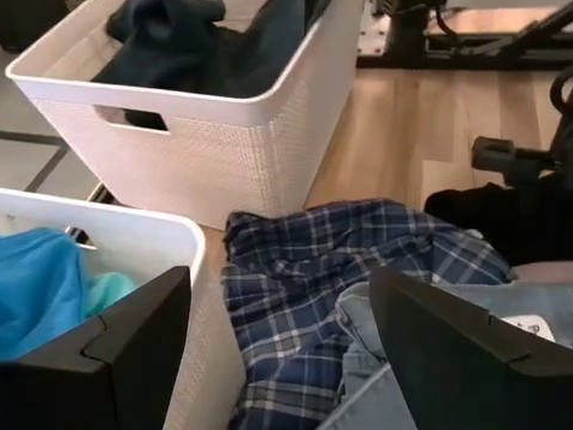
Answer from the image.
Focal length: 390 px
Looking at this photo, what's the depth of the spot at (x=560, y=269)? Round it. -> 0.38 metres
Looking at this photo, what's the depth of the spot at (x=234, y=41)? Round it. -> 0.44 metres
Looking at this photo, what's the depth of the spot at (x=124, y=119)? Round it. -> 0.37 metres
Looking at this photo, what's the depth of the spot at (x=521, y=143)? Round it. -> 0.52 metres
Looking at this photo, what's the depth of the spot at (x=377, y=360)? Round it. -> 0.28 metres
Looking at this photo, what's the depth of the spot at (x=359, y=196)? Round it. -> 0.50 metres
